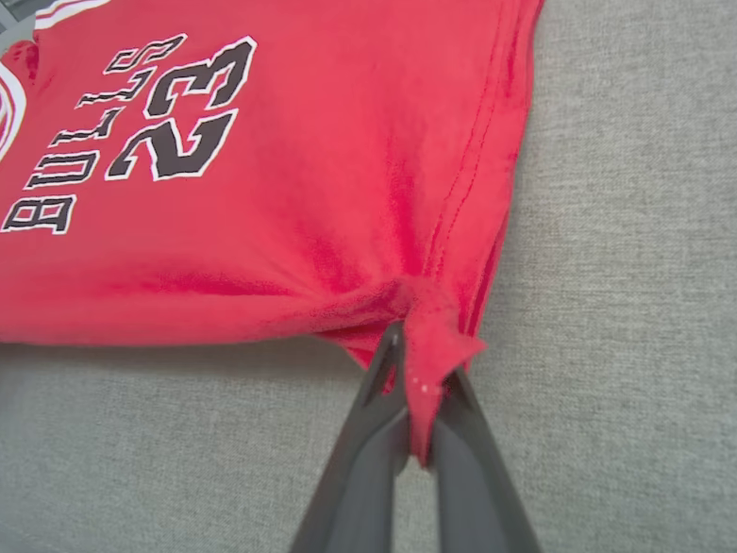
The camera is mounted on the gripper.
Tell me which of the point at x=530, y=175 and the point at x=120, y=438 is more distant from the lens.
point at x=120, y=438

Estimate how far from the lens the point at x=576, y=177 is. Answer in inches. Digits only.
6.2

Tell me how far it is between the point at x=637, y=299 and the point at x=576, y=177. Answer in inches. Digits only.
1.9

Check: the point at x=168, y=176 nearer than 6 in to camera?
No.

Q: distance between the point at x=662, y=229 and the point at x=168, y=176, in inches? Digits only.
8.2

